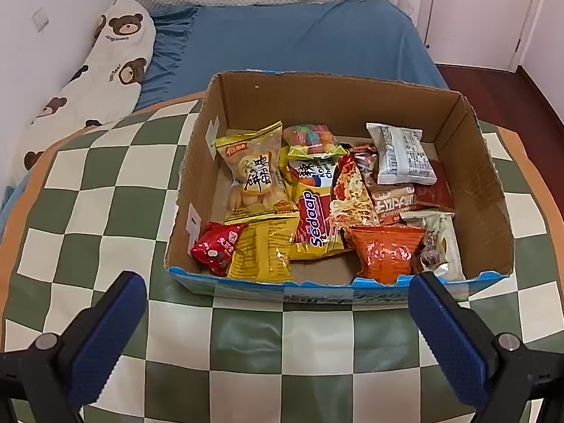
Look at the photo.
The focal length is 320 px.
If I drag the small red packet at pixel (216, 247) straight away from the yellow-and-red Sedaap noodle pack at pixel (315, 225), which way does it move in the image, right or left?
A. left B. right
A
If a laser pointer's dot moved from the white wrapped bar at pixel (401, 152) to the small red packet at pixel (216, 247) on a screen displaying this picture, would it travel left or right?
A. right B. left
B
Suppose the bear-print pillow at pixel (102, 72) gets bumped leftward in the photo. Does that move it toward the centre?
A. no B. yes
A
